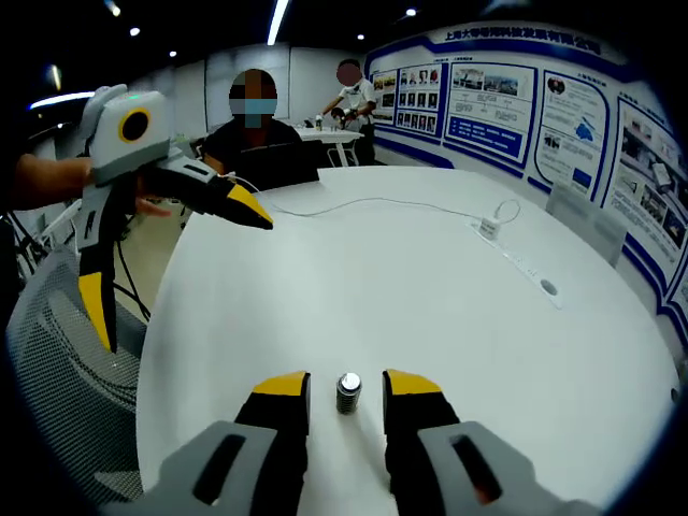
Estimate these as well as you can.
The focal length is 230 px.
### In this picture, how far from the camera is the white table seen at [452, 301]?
The white table seen at [452, 301] sits about 257 mm away.

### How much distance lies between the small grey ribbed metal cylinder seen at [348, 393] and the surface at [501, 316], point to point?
Close to 226 mm.

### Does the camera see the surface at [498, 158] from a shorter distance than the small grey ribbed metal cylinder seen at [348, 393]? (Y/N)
N

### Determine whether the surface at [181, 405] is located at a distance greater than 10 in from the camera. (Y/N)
N

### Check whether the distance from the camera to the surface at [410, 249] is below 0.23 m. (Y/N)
N

